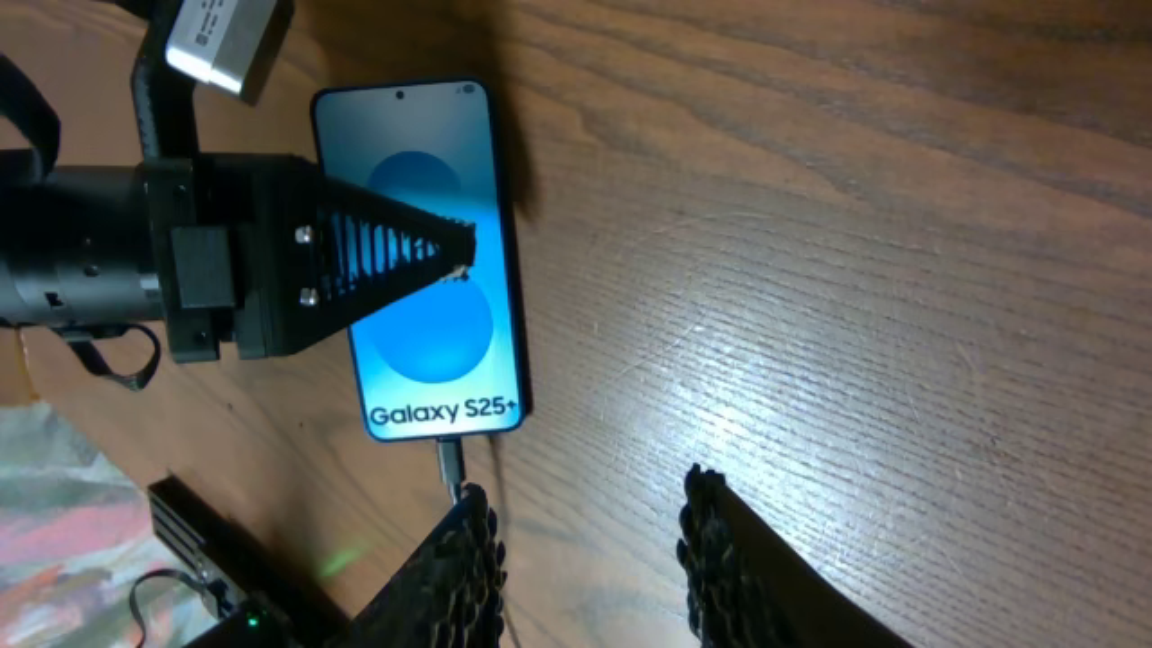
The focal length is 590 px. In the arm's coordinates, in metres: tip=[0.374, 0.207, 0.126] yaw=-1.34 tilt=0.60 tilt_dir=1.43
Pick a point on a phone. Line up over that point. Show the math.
Phone: pixel (405, 135)
Spot straight below the gripper: (778, 349)
Gap right in the picture: about -0.146 m
Gap up in the picture: about 0.075 m
Picture right, in the arm's axes = (cos(yaw), sin(yaw)) = (cos(-1.34), sin(-1.34)) = (0.229, -0.973)
Picture up, in the arm's axes = (-sin(yaw), cos(yaw)) = (0.973, 0.229)
Move = gap right * picture right + gap up * picture up = -0.146 * (0.229, -0.973) + 0.075 * (0.973, 0.229) = (0.040, 0.159) m
Goal = tip + move = (0.374, 0.207) + (0.040, 0.159) = (0.414, 0.366) m
Distance to move = sqrt(0.040^2 + 0.159^2) = 0.164 m
Lined up to begin with (within 0.02 m)? 0.164 >= 0.02, so no
